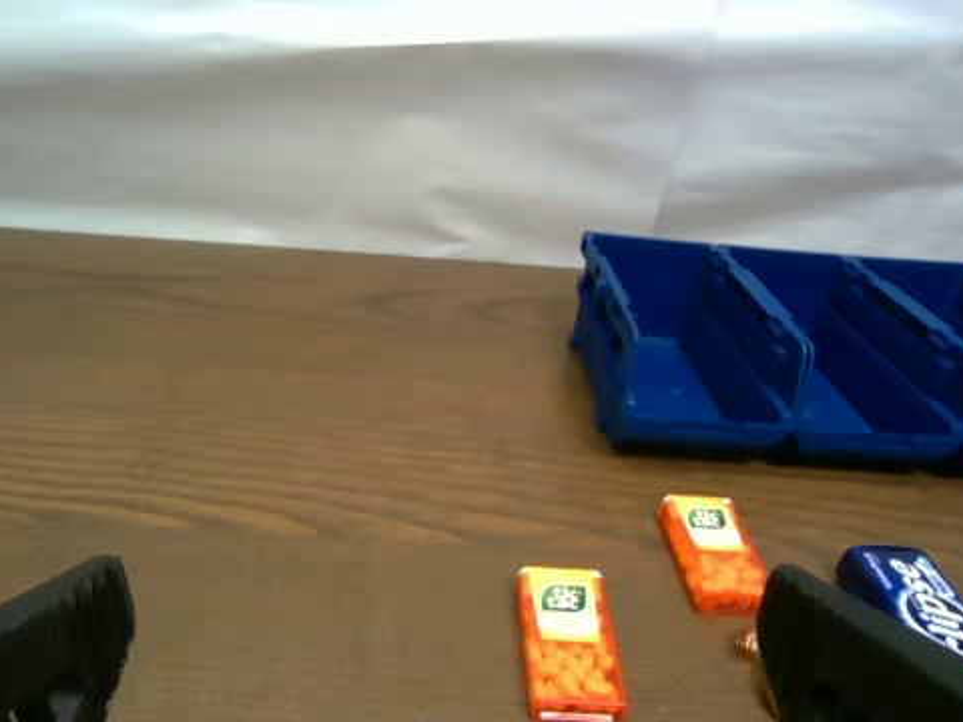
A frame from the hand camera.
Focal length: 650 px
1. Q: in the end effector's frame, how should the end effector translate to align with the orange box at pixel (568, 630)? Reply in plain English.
4.9 centimetres right and 14.7 centimetres down, roughly.
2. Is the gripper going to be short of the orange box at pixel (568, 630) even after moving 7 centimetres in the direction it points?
yes
